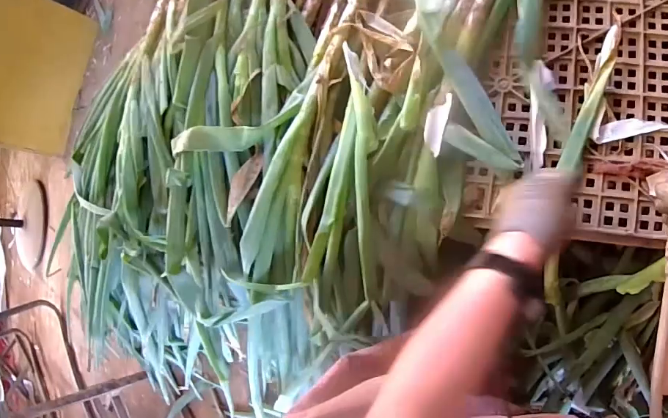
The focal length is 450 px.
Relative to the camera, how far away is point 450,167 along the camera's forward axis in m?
0.59

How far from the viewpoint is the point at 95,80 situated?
1645mm

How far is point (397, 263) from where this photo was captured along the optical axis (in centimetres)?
61.6

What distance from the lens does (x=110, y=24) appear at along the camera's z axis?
5.492 ft

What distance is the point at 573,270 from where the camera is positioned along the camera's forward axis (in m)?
0.71

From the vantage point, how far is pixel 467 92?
554 mm

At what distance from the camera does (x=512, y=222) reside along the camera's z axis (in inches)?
16.75

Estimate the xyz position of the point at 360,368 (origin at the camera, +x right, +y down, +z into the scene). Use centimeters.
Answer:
(2.6, 19.6, 53.4)

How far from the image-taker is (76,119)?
65.10 inches

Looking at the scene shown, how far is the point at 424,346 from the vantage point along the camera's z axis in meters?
0.35
